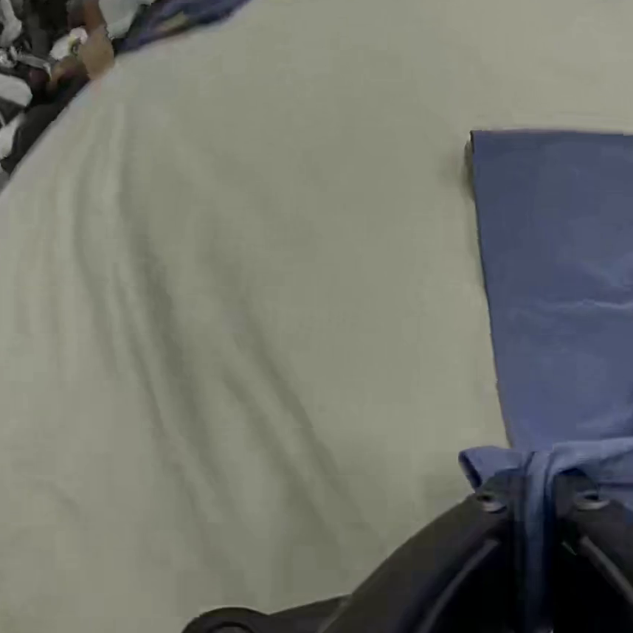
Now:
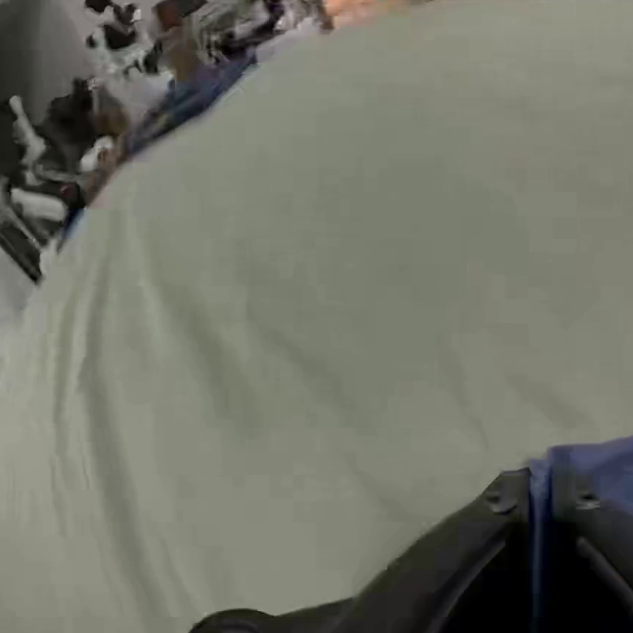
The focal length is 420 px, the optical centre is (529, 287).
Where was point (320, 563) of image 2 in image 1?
[322, 321]
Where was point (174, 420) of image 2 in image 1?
[205, 245]
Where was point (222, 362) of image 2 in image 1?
[253, 207]
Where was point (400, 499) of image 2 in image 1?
[383, 284]
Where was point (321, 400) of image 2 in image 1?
[334, 230]
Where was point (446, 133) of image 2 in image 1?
[435, 83]
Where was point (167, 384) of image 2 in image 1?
[198, 222]
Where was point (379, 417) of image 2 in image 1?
[375, 241]
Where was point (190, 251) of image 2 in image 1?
[216, 134]
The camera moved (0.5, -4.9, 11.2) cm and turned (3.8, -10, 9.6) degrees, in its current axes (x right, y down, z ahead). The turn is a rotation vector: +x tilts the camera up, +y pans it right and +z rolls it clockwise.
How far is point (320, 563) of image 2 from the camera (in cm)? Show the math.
Same point in image 1: (322, 321)
Lens distortion: too large to triangulate
Depth by eye ~ 11.8 cm
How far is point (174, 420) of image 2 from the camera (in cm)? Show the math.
Same point in image 1: (205, 245)
Lens distortion: too large to triangulate
Depth by eye ~ 16.5 cm
